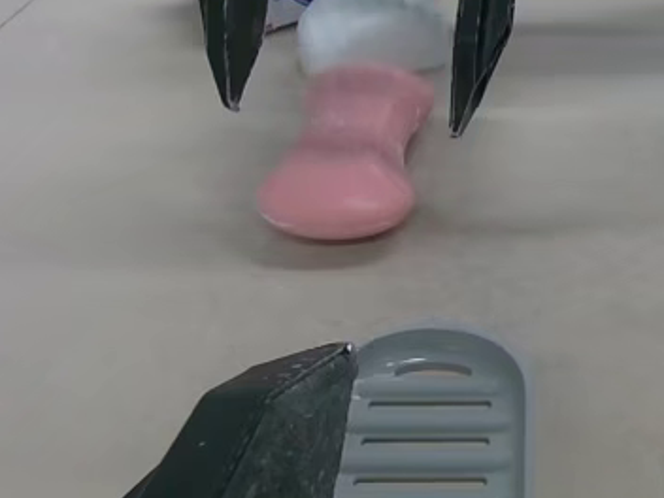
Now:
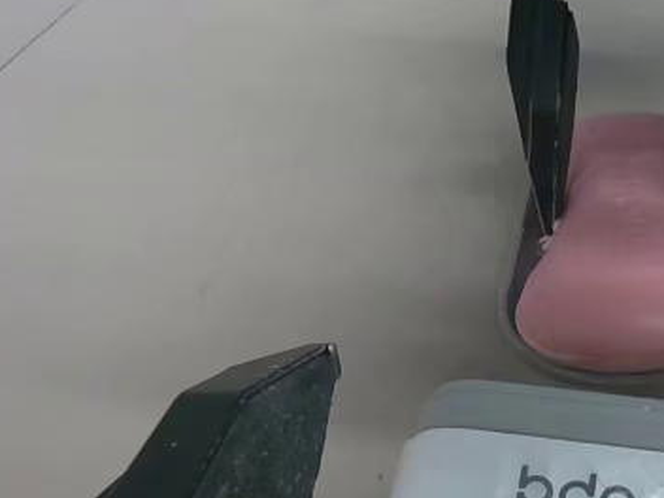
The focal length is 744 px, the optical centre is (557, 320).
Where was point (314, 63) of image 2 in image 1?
[75, 268]
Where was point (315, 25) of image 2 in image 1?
[84, 217]
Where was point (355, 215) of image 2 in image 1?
[106, 478]
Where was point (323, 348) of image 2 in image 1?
on the gripper
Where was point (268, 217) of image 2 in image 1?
out of view
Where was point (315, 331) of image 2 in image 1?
out of view
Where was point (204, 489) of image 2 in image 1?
on the gripper
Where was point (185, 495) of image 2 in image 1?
on the gripper
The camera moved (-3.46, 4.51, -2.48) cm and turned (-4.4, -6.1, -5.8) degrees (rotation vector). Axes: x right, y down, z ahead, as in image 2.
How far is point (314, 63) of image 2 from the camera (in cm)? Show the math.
In image 1: (75, 268)
Lens distortion: too large to triangulate
Estimated depth: about 26.7 cm
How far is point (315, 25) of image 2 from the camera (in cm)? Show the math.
In image 1: (84, 217)
Lens distortion: too large to triangulate
Estimated depth: about 28.4 cm
